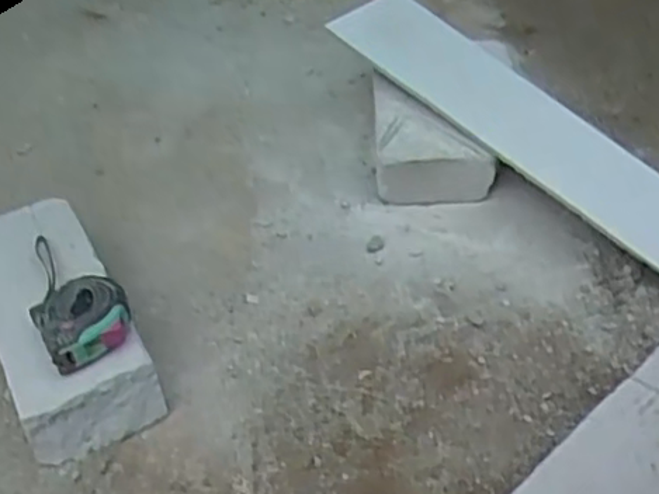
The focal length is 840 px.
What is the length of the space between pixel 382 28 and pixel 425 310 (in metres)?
0.394

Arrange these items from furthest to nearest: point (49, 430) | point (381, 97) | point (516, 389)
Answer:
point (381, 97) > point (516, 389) > point (49, 430)

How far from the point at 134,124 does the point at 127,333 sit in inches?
17.05

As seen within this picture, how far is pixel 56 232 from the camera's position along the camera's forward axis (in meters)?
0.810

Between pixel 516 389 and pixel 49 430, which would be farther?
pixel 516 389

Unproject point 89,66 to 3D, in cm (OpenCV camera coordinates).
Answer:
(-32.8, -24.7, 113.9)

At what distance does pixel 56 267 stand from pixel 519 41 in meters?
0.789

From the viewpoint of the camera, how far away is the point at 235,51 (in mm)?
1141

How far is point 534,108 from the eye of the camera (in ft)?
3.049

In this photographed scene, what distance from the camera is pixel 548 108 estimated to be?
926mm

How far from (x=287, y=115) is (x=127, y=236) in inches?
11.51

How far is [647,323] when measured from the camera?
30.79 inches

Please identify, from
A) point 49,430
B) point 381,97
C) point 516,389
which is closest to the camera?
point 49,430

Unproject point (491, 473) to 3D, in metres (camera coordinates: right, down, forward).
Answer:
(0.130, 0.183, 0.674)

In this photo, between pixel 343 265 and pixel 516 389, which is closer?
pixel 516 389

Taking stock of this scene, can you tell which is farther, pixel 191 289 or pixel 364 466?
pixel 191 289

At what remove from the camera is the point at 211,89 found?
1.110 metres

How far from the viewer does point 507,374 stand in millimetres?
751

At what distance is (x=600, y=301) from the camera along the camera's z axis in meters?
0.811

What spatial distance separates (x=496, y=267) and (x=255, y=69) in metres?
0.464

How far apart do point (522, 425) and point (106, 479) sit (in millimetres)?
350

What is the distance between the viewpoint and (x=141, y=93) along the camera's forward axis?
1.084 m

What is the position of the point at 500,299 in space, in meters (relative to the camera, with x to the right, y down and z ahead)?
(0.167, 0.051, 0.815)
